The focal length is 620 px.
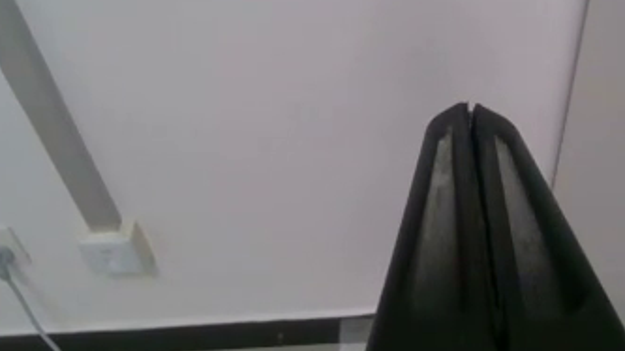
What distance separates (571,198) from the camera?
601mm

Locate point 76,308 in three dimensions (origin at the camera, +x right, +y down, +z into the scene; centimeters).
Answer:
(-30.0, 17.0, 85.3)

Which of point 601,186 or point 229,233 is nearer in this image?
point 601,186

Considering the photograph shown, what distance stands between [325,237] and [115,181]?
9.36 inches

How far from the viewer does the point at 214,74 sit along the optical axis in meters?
0.594

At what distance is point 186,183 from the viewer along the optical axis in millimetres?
690

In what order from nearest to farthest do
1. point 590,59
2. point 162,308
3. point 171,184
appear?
point 590,59 < point 171,184 < point 162,308

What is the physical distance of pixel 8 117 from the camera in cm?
64.0

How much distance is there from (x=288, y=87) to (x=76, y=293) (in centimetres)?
42.5

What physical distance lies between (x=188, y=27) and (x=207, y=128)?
0.113 metres

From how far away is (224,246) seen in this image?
29.99 inches

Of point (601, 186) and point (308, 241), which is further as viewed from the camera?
point (308, 241)

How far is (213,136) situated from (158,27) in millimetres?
126

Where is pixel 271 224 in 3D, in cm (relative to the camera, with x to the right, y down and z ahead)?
(-4.7, 5.5, 73.0)

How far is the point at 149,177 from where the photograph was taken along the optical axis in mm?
686

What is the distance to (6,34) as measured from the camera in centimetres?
56.7

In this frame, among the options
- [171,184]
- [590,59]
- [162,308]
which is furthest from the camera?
[162,308]

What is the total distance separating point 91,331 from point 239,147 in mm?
392

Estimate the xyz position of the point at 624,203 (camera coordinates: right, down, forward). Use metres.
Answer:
(0.248, 0.023, 0.460)

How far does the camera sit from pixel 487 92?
0.588 metres

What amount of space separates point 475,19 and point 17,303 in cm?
67.0

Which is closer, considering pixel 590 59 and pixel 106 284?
pixel 590 59

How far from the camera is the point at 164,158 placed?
0.668 metres
